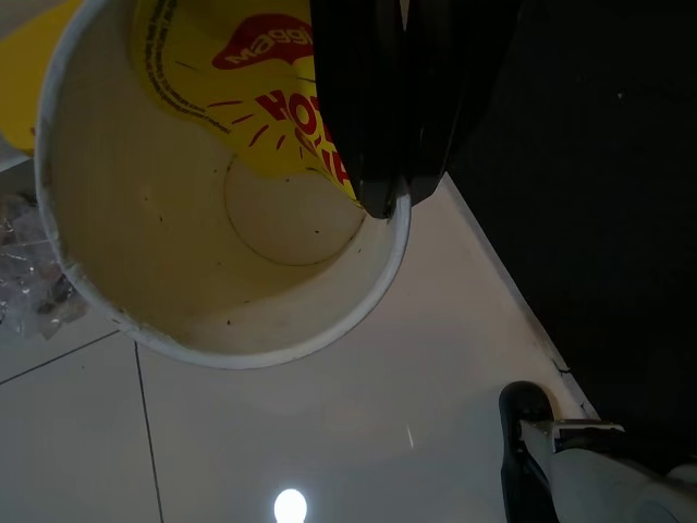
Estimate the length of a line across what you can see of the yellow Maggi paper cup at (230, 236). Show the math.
Physical size ≈ 7.8 cm
Edge pixels: (39, 106), (357, 323)
Size in the image = √((357 - 39)² + (323 - 106)²) = 385 px
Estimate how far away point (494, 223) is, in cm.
62.6
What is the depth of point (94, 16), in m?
0.079
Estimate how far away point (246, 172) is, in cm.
16.7
